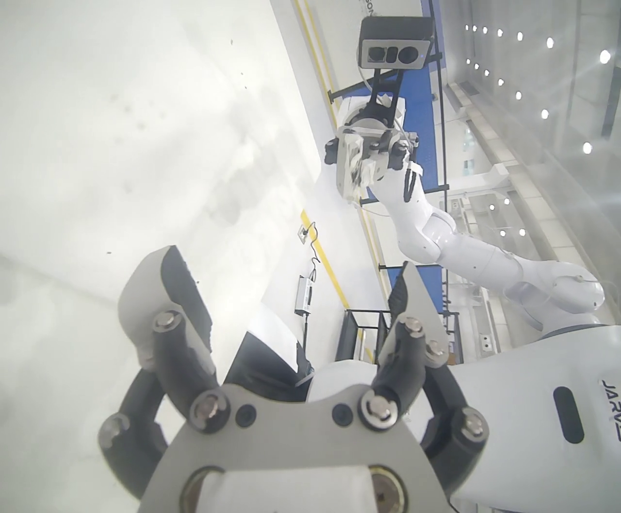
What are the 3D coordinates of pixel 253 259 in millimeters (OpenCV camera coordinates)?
(-77, 5, 368)

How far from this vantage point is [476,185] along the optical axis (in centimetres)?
524.3

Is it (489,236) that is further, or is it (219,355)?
(489,236)

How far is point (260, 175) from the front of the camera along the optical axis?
39.5 cm

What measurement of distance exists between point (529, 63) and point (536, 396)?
21.361 ft

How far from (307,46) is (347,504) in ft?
10.644

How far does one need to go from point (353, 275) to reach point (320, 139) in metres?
1.680

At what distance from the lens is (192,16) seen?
0.889ft

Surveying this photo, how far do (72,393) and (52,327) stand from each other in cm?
5.4

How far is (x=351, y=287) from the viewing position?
2.926 m

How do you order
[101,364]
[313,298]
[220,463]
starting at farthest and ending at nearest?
[313,298], [101,364], [220,463]

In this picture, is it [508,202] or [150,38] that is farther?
[508,202]

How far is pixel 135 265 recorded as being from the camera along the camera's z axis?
0.209 meters

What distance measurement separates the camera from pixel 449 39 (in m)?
4.581

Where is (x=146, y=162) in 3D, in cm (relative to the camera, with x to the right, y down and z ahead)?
(-15.1, -9.1, 22.0)

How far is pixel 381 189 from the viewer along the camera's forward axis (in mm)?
412

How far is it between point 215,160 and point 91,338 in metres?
0.236

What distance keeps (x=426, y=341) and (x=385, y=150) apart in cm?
20.4

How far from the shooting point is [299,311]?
1673 mm

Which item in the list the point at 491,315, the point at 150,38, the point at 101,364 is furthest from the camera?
the point at 491,315

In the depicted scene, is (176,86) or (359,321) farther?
(359,321)

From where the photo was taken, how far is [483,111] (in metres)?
5.183

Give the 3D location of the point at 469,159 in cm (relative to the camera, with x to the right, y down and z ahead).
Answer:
(406.9, -234.1, 544.1)
